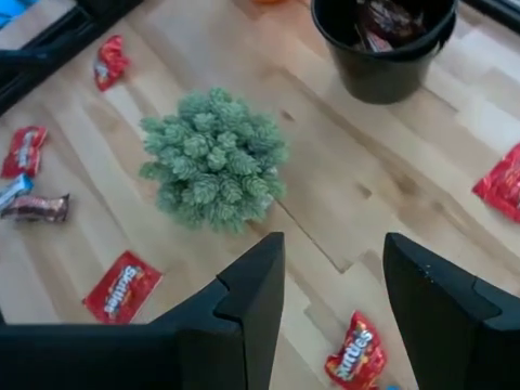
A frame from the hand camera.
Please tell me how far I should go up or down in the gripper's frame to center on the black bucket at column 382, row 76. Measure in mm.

up: 40 millimetres

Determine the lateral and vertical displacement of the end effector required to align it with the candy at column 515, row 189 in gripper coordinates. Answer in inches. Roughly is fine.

right: 8 inches and down: 3 inches

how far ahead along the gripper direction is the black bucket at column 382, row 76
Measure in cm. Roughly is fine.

approximately 29 centimetres

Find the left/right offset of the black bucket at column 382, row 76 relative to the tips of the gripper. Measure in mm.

right: 65 millimetres

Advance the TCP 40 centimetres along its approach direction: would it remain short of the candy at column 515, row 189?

no

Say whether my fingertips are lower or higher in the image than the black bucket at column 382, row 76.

lower

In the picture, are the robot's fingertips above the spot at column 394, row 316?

yes

